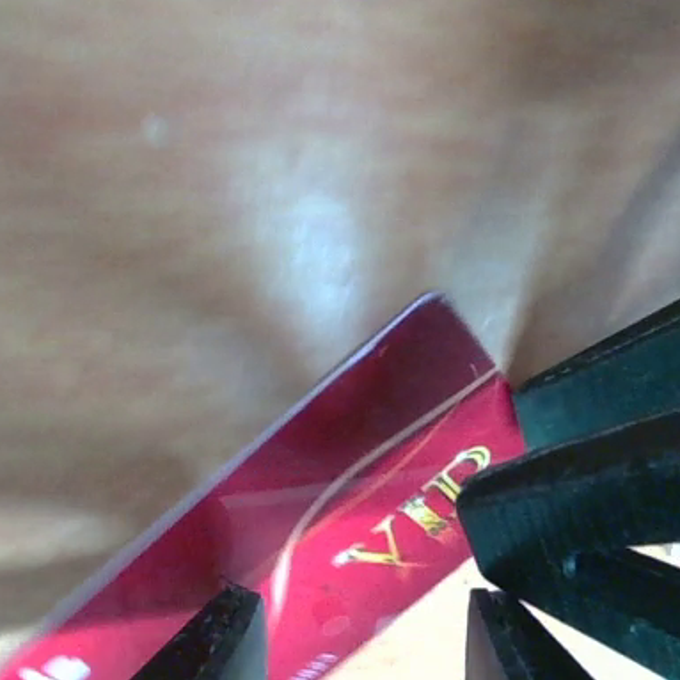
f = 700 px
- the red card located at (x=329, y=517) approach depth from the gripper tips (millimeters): 12
